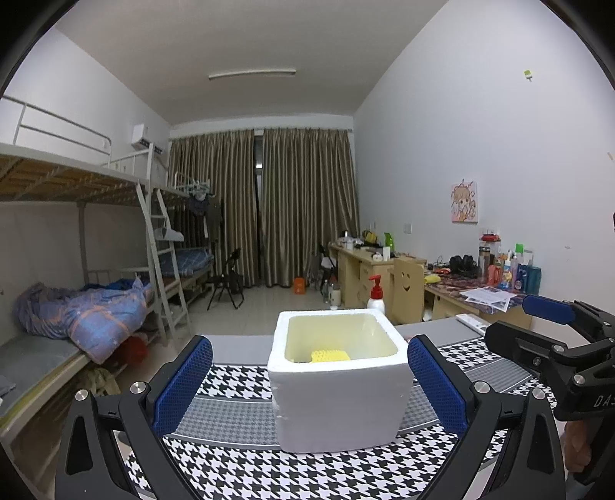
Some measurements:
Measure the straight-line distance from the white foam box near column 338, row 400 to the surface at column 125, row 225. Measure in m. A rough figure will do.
3.4
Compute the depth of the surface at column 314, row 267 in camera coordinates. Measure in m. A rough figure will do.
3.6
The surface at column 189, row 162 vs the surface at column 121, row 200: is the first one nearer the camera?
No
